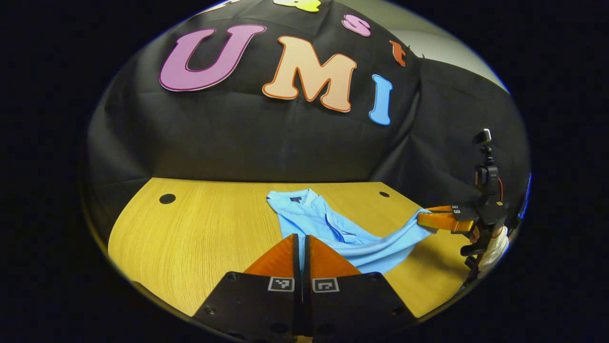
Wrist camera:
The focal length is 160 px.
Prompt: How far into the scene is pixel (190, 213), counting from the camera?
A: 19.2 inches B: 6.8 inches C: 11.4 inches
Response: C

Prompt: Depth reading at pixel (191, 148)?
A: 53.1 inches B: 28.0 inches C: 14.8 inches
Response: C

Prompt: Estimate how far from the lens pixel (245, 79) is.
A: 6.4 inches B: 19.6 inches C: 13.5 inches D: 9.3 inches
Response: C

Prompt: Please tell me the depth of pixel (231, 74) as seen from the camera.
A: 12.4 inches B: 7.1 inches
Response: A

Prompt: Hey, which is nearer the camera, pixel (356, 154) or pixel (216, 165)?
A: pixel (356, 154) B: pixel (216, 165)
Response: B

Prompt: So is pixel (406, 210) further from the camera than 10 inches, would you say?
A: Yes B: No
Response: A

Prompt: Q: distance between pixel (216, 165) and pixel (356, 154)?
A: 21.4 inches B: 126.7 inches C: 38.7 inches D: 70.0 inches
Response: A

